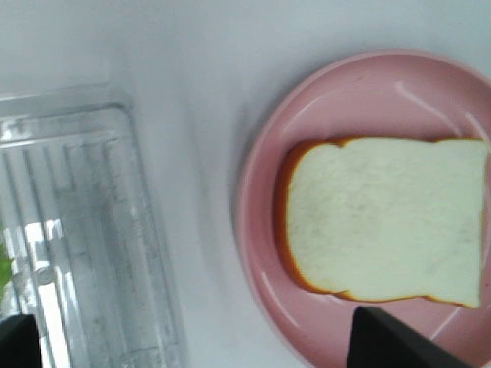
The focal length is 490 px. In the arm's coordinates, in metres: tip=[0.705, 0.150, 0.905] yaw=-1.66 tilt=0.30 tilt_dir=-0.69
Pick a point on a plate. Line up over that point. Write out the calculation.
Plate: pixel (400, 93)
Going straight down, the gripper lands at: (135, 234)
Error right in the picture ≈ 0.167 m
Error up in the picture ≈ 0.090 m
Picture right, in the arm's axes = (cos(yaw), sin(yaw)) = (cos(-1.66), sin(-1.66)) = (-0.089, -0.996)
Picture up, in the arm's axes = (-sin(yaw), cos(yaw)) = (0.996, -0.089)
Move = error right * picture right + error up * picture up = 0.167 * (-0.089, -0.996) + 0.090 * (0.996, -0.089) = (0.075, -0.174) m
New position = tip + move = (0.705, 0.150) + (0.075, -0.174) = (0.780, -0.024) m
Length of the move = sqrt(0.075^2 + (-0.174)^2) = 0.189 m
Lined up to begin with (within 0.02 m)? 0.189 >= 0.02, so no
